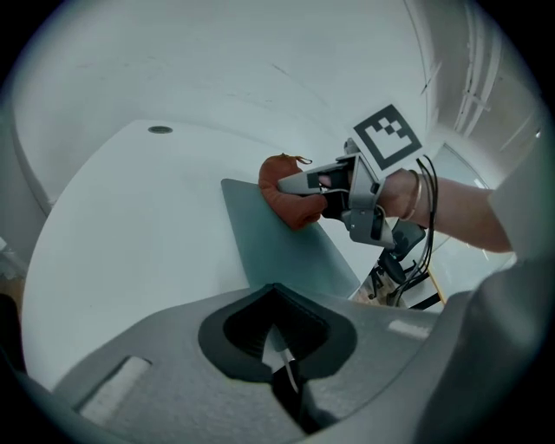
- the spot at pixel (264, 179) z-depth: 21.2 centimetres
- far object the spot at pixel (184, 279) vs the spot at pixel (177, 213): the spot at pixel (177, 213)
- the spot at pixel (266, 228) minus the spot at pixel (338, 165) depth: 3.5 centimetres
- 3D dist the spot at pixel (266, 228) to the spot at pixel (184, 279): 11.0 centimetres
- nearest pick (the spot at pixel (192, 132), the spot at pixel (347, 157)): the spot at pixel (347, 157)
